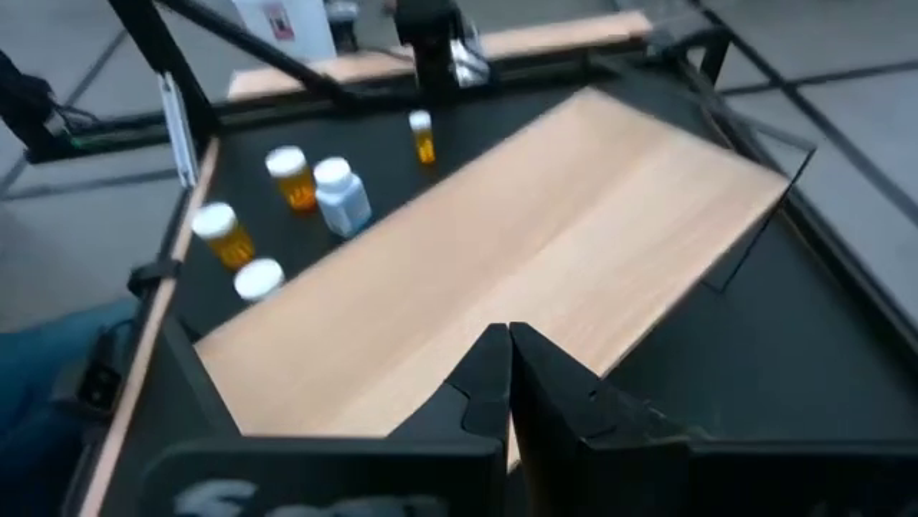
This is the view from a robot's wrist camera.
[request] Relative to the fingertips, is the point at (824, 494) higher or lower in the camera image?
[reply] lower
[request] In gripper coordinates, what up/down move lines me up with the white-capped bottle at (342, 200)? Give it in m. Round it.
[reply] down 0.06
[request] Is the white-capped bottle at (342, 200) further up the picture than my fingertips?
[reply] yes
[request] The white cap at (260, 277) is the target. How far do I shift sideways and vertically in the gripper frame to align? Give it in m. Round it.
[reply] left 0.20; down 0.12
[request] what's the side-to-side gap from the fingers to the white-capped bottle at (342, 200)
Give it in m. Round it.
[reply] left 0.14
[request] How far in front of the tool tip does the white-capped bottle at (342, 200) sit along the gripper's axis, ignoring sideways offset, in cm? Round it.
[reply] 41
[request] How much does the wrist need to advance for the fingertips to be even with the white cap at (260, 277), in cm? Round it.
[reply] 32
